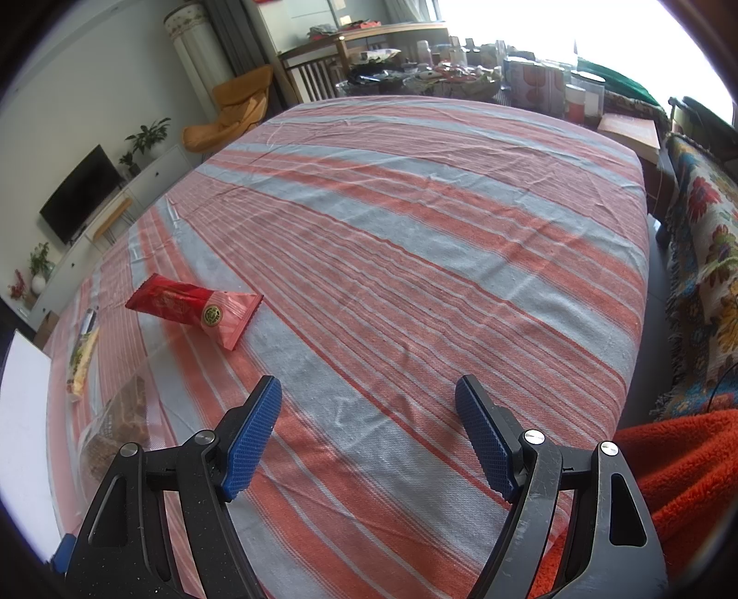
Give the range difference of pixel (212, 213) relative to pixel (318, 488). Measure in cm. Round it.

Approximately 19 cm.

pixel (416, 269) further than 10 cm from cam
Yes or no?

yes

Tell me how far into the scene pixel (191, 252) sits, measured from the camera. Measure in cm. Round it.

I'd estimate 25 cm.

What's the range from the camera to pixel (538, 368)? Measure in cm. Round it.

Pixel (538, 368) sits about 11 cm away.

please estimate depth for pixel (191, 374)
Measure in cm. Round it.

Its depth is about 16 cm.

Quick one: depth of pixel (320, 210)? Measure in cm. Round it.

22 cm or so.

